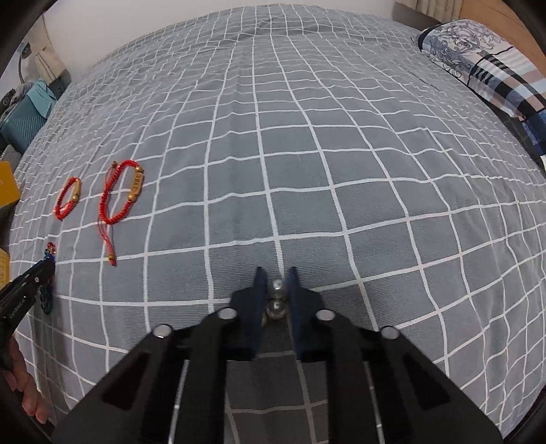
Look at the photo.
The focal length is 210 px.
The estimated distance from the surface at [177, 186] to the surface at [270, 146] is 8.6 centimetres.
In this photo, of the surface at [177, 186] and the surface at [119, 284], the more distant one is the surface at [177, 186].
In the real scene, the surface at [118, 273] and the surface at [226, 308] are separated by 11.1 centimetres, point to point.
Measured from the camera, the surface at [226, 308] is 7.9 centimetres away.
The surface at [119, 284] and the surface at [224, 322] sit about 11.1 centimetres from each other.
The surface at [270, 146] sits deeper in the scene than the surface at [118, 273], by 5.0 centimetres.
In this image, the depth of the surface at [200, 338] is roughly 6.1 centimetres.
